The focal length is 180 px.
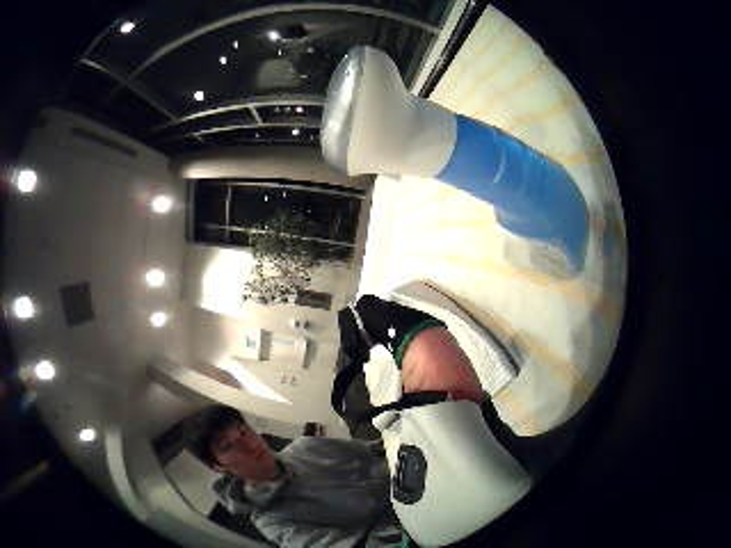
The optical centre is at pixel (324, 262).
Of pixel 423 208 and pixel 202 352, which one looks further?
pixel 202 352

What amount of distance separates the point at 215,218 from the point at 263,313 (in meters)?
2.538

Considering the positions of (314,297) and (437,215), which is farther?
(314,297)

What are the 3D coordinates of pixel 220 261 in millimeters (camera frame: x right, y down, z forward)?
(-2351, -13, 3643)

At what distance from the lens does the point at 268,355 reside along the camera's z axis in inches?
146.03

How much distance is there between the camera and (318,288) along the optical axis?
12.790 ft

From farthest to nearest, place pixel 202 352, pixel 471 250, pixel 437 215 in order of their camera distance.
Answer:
1. pixel 202 352
2. pixel 437 215
3. pixel 471 250

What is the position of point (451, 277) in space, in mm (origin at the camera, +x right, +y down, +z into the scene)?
(232, 28, 280)

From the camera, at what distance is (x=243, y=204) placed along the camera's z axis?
3.791 metres

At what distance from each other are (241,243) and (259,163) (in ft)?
6.127

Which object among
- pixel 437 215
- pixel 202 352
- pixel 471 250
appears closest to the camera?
pixel 471 250

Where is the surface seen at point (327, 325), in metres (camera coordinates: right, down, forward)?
(0.077, 1.430, 3.840)

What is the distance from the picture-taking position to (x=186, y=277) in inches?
140.32

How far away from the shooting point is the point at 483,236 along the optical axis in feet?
0.689

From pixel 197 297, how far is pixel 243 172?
3037 millimetres

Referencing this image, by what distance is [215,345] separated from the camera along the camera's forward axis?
3.593 metres

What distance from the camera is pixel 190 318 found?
3556 mm

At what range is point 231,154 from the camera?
8.440 feet

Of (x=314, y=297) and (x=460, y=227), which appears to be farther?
(x=314, y=297)

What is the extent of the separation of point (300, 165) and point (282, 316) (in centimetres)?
307.0

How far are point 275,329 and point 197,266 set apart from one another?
2377 mm

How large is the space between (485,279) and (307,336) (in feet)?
13.238

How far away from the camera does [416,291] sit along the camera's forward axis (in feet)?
1.086
